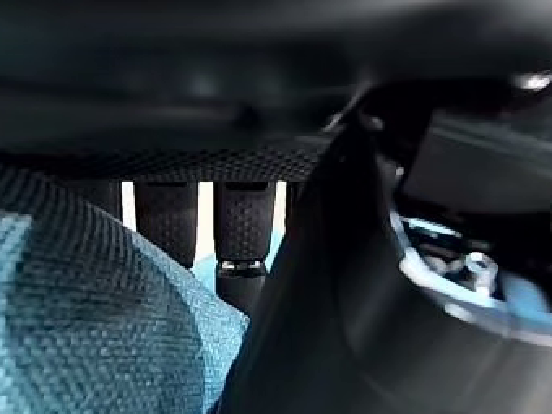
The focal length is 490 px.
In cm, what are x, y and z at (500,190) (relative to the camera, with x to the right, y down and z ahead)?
(2.7, -0.2, 6.4)

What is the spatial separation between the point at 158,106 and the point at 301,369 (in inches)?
1.64

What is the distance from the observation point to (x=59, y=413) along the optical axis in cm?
7.0

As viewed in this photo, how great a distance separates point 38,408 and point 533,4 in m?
0.081

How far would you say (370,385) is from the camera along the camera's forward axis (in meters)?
0.065

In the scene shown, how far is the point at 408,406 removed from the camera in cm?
6.4

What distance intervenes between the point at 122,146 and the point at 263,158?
0.93 inches

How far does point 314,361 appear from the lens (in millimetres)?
69

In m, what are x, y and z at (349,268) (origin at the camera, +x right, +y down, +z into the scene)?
(0.009, 0.008, 0.064)

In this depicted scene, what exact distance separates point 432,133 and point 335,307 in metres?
0.025

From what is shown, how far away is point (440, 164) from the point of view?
0.063 metres

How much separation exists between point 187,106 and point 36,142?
0.022m

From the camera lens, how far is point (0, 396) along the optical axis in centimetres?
6.7

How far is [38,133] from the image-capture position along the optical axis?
63 mm

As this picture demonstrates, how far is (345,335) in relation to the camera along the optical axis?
0.065 meters

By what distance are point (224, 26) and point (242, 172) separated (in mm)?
35

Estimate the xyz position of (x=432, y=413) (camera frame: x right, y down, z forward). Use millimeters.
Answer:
(20, 26, 64)

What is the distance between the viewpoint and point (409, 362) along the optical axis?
62mm
